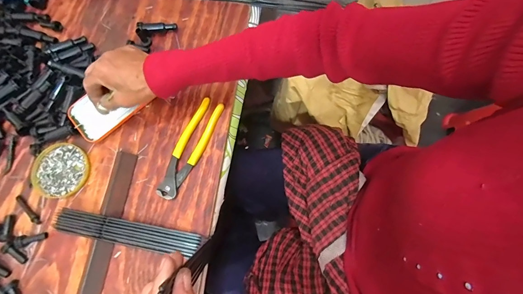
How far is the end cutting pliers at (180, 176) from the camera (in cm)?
44.0
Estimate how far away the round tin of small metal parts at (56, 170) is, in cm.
44.4
